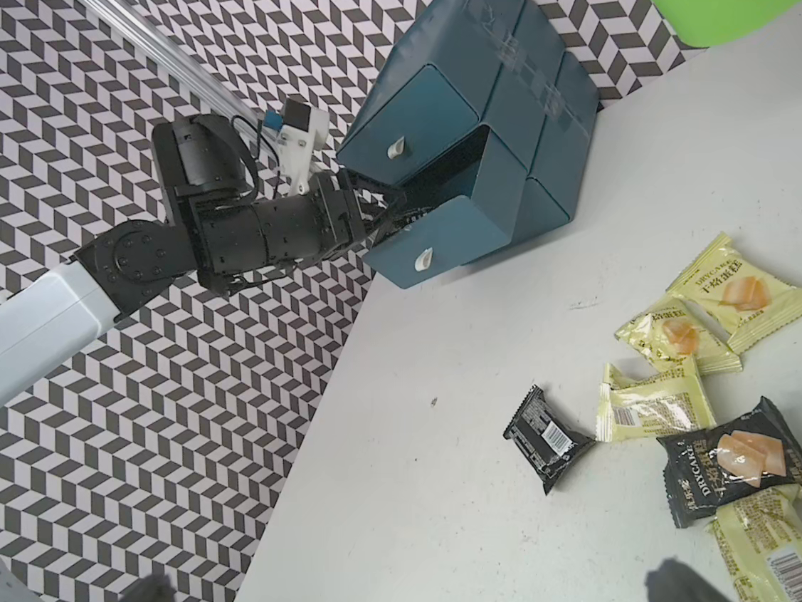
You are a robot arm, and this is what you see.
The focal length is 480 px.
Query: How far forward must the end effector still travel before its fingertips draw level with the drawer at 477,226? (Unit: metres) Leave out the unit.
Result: 0.408
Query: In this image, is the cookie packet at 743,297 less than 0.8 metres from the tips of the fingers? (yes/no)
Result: Yes
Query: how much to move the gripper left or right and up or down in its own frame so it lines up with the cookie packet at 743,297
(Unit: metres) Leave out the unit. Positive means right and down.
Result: 0.233, 0.044
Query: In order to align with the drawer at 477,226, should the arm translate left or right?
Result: right
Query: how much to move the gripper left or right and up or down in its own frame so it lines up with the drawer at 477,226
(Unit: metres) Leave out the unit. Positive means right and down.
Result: 0.096, 0.058
